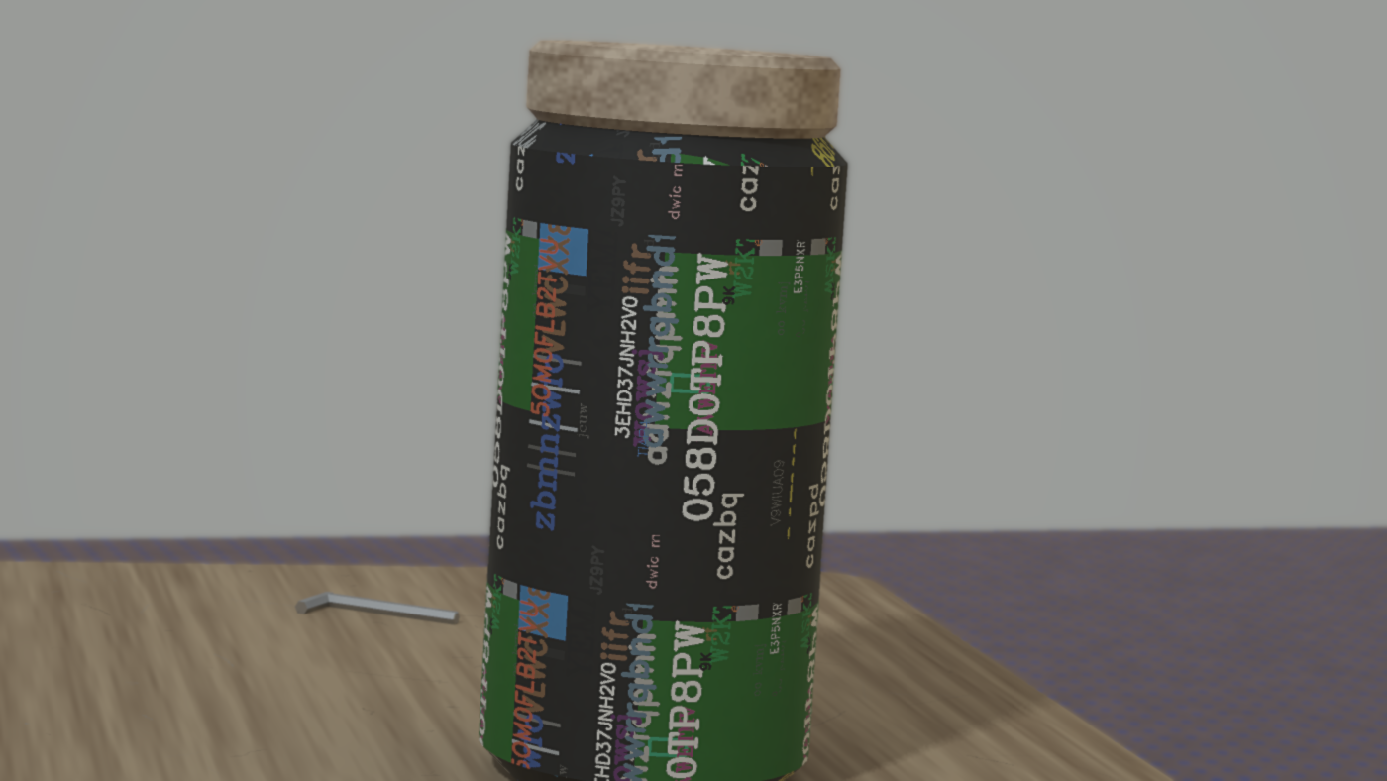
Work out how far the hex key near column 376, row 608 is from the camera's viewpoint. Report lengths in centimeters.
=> The image puts the hex key near column 376, row 608 at a depth of 75.3 centimetres.
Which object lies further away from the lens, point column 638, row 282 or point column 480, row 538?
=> Looking at point column 638, row 282 and point column 480, row 538, the one further back is point column 480, row 538.
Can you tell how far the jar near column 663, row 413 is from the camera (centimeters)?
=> Measured from the camera, the jar near column 663, row 413 is 57.7 centimetres away.
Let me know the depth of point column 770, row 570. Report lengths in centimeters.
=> The z-distance from the camera to point column 770, row 570 is 58.9 centimetres.
